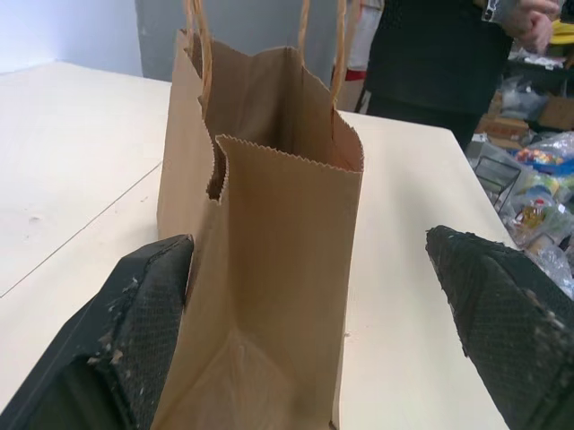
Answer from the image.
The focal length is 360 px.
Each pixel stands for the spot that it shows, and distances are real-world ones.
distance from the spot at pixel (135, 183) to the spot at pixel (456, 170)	0.395 m
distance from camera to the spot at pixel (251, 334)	0.158 m
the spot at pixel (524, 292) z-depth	0.064 m
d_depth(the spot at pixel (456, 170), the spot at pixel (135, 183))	0.118 m
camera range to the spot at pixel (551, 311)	0.060 m
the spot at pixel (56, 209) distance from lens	0.302 m
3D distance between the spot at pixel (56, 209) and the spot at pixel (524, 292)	0.340 m
